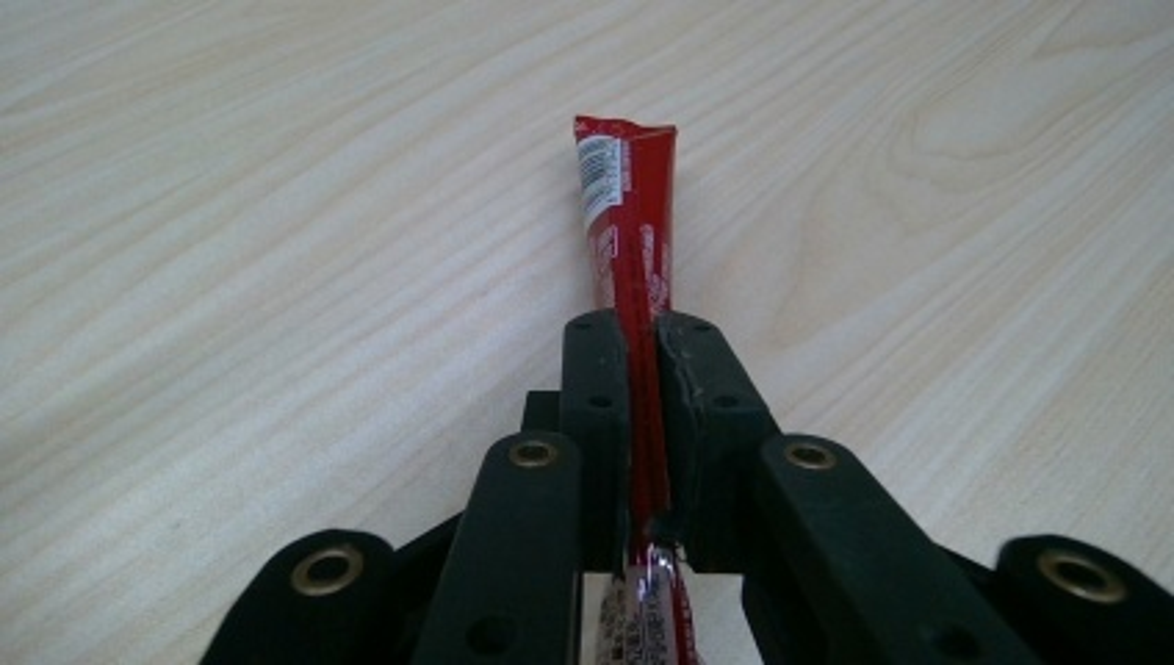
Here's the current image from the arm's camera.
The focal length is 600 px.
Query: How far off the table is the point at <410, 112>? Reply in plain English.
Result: It's 0.0 centimetres up.
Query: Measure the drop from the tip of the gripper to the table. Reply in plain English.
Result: The tips are 3.0 centimetres up.
